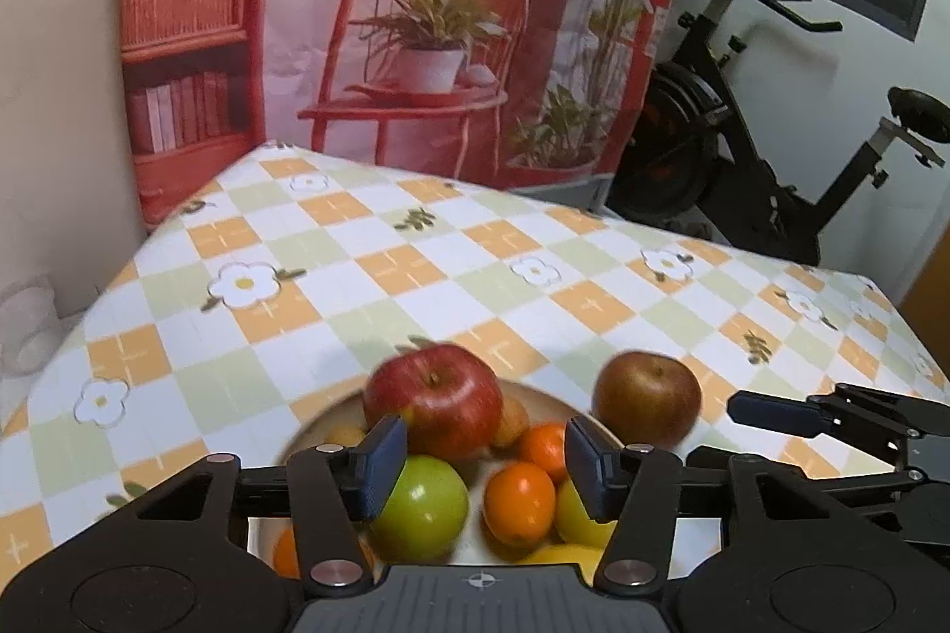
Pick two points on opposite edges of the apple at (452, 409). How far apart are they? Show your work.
Physical size ≈ 6.4 cm
Edges: (380, 365), (494, 435)
Apparent size = sqrt((494 - 380)^2 + (435 - 365)^2) = 134 px
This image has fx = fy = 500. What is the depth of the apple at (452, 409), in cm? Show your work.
Depth = focal length * physical size / apparent size = 500 * 6.4 / 134 = 23.9 cm
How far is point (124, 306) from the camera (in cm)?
29.3
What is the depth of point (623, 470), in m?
0.105
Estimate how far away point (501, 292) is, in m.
0.390
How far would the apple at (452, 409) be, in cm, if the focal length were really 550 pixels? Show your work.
Depth = focal length * physical size / apparent size = 550 * 6.4 / 134 = 26.3 cm
